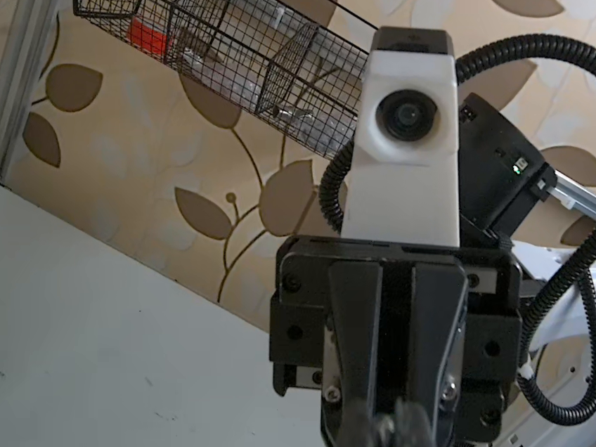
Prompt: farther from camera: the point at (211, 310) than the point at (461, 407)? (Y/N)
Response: Y.

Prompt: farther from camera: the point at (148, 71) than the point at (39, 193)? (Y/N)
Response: N.

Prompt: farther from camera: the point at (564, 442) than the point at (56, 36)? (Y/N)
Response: N.

